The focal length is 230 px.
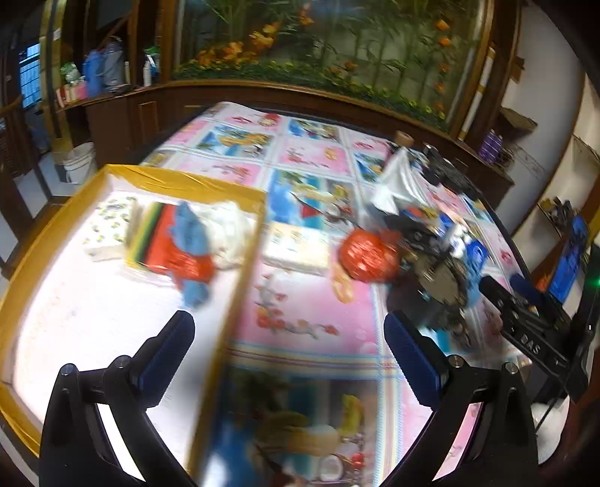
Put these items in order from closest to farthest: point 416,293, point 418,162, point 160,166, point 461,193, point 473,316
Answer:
point 416,293, point 473,316, point 160,166, point 461,193, point 418,162

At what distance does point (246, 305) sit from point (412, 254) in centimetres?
15.9

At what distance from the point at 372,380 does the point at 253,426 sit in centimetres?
10.3

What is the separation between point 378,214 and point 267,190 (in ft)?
0.499

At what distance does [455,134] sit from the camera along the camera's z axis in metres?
1.037

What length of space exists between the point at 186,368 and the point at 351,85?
4.509ft

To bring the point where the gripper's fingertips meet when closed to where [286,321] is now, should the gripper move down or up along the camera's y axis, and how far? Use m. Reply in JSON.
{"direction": "down", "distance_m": 0.030}

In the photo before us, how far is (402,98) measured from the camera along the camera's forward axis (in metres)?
1.032

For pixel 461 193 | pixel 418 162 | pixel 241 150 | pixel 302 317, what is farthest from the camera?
pixel 418 162

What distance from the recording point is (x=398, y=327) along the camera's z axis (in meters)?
0.090

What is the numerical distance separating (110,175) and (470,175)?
1.673 meters

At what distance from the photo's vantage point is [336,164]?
395mm

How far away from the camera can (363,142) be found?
1.673 feet

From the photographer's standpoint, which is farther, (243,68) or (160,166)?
(243,68)

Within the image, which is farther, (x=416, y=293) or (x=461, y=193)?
(x=461, y=193)

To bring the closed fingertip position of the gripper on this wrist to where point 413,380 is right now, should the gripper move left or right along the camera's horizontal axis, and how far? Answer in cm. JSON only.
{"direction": "right", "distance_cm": 4.9}

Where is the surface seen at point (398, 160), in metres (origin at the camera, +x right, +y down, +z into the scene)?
(0.126, -0.099, 0.232)

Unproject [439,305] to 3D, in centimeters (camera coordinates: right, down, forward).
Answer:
(12.6, 4.9, 15.9)

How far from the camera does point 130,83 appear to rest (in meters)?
0.910

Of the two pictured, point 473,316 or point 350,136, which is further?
point 350,136

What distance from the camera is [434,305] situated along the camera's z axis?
161 mm

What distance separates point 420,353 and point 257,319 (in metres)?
0.142

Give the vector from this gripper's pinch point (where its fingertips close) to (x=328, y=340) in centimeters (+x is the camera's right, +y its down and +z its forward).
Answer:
(3.4, 4.6, 5.3)

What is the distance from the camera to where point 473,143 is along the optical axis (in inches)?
42.17

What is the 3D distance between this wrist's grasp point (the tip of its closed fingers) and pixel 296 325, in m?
0.067

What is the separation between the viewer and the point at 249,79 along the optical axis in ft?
3.297

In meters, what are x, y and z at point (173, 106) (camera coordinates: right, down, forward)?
(-0.688, -0.832, 1.076)
